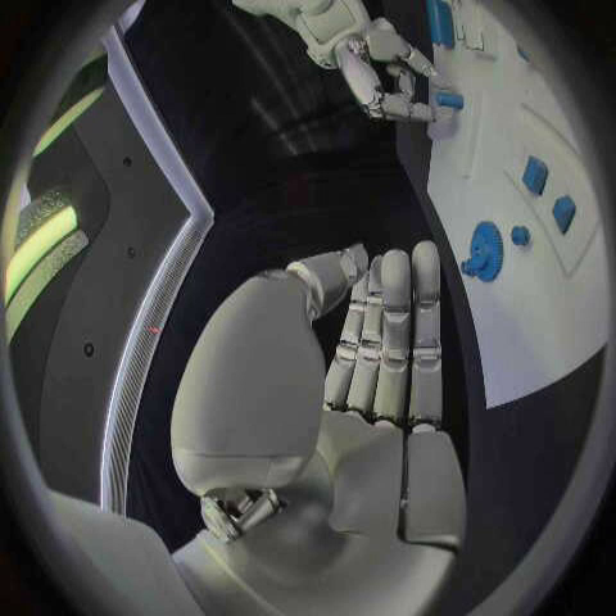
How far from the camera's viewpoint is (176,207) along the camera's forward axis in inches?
45.93

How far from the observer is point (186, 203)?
4.026 ft
